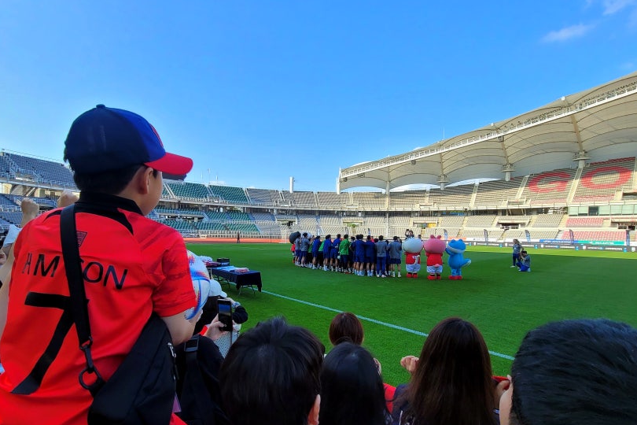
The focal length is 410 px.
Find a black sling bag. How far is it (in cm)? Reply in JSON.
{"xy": [131, 384], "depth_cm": 63.5}
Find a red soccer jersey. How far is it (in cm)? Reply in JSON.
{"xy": [116, 321], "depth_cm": 68.4}
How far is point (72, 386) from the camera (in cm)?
64.0
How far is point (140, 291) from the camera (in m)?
0.73
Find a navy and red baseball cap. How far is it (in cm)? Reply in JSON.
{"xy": [119, 144], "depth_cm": 79.0}
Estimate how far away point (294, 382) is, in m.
0.78
